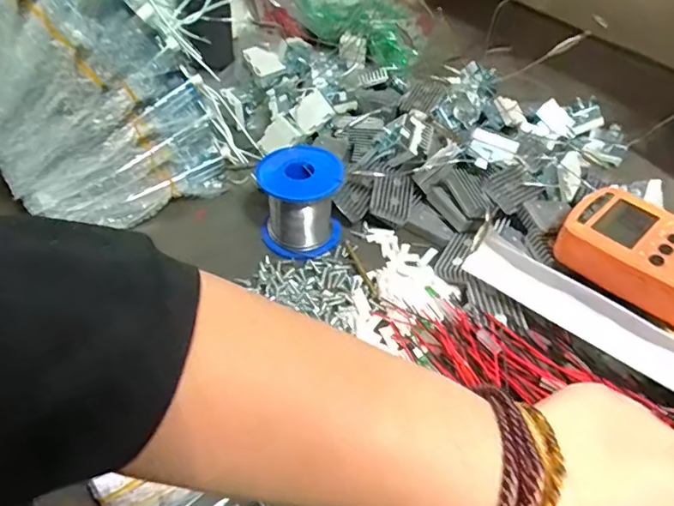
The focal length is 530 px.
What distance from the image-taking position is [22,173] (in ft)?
1.26

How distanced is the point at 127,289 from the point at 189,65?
0.945ft

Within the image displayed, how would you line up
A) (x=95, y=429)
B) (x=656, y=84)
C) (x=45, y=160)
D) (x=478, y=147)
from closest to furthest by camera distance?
1. (x=95, y=429)
2. (x=45, y=160)
3. (x=478, y=147)
4. (x=656, y=84)

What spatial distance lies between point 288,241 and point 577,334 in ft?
0.72

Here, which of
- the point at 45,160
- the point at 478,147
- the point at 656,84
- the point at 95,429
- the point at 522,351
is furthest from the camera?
the point at 656,84

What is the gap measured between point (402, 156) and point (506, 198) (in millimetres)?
97

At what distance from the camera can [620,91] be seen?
27.85 inches

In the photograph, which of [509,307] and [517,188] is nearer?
[509,307]

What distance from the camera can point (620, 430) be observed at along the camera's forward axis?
21.4 centimetres

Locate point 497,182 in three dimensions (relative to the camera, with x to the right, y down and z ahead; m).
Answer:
(0.126, -0.056, 0.413)

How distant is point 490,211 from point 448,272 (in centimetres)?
5.7

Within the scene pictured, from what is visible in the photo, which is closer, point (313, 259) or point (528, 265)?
point (528, 265)

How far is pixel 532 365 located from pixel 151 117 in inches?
12.97

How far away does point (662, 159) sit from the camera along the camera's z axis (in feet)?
1.91

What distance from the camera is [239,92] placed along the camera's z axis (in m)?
0.55

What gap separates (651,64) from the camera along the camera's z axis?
2.237 ft

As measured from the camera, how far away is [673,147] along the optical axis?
0.57 m

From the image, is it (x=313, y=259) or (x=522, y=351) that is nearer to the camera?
(x=522, y=351)

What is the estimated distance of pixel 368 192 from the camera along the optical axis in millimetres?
438

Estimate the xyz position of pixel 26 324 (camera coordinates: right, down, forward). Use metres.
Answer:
(-0.104, 0.024, 0.176)

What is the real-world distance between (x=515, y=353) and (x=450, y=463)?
0.562 feet

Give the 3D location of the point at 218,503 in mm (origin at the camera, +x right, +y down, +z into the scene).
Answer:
(-59, 124, 260)

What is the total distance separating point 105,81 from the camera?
369 millimetres
